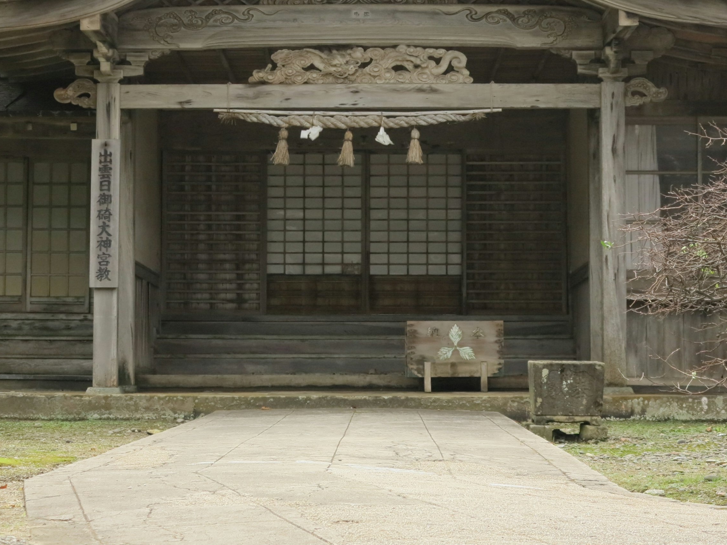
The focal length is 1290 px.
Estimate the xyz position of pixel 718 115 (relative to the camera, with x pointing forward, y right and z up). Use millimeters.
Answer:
(12889, 3522, 1564)

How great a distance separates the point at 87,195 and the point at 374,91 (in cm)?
435

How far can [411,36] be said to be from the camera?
11553mm

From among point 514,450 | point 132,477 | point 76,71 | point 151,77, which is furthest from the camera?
point 151,77

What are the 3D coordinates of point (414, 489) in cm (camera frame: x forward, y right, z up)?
(573, 22, -95)

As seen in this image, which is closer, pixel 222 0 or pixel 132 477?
pixel 132 477

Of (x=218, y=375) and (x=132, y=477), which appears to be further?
(x=218, y=375)

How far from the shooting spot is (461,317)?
1483cm

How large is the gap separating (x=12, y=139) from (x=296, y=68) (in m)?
4.27

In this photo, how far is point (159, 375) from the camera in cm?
1323

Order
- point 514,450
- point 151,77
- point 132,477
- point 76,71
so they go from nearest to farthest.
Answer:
point 132,477 → point 514,450 → point 76,71 → point 151,77

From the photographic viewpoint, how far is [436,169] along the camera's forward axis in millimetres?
15047

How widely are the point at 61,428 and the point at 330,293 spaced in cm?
518

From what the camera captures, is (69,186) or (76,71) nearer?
(76,71)

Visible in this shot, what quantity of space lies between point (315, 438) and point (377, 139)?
3529 mm

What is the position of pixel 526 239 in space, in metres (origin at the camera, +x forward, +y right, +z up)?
(14.82, 1.86, 0.37)

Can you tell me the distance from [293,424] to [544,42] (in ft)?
13.8

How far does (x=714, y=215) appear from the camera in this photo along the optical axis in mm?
7086

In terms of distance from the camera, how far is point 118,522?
473 centimetres

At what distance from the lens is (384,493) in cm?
552

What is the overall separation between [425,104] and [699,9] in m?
2.48

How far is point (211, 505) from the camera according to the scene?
16.9ft

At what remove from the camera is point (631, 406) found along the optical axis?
36.4 ft
